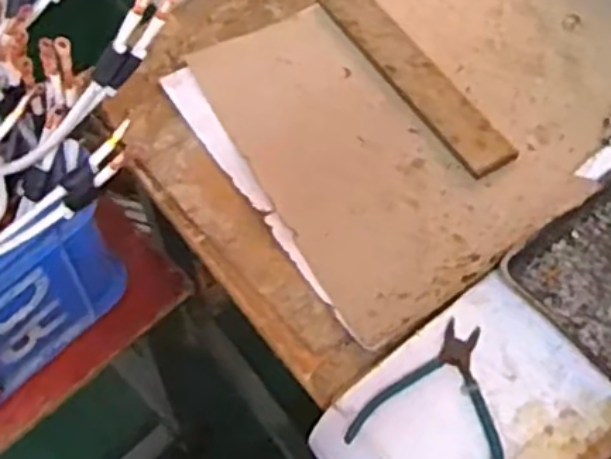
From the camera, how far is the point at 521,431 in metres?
0.662

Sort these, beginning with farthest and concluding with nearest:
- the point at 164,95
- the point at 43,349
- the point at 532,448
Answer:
the point at 164,95, the point at 43,349, the point at 532,448

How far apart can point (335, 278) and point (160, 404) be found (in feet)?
2.125

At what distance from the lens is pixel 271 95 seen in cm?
89.3

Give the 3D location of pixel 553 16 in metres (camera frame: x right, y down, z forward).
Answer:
(0.281, -0.243, 0.937)

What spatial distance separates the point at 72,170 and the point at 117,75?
0.362 ft

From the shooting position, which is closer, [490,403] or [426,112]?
[490,403]

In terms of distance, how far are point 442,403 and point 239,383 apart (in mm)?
789

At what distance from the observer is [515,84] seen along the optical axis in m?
0.901

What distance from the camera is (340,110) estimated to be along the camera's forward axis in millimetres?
883

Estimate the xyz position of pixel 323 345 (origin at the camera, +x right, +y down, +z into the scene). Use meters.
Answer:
(0.016, 0.106, 0.736)

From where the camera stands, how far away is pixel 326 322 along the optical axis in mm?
747

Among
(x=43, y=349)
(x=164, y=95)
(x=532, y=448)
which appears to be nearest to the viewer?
(x=532, y=448)

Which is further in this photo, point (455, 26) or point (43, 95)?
point (455, 26)

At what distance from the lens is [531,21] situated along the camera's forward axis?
93.8 cm

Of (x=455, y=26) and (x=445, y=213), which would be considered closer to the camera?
(x=445, y=213)

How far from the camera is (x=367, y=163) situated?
851mm

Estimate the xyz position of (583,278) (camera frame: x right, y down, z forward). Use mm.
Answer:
(249, 44, 743)

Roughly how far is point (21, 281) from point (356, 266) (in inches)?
12.29

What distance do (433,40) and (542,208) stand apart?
0.853 feet

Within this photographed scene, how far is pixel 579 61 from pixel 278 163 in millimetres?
350

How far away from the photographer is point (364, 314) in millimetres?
747

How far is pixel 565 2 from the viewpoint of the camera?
3.097 ft
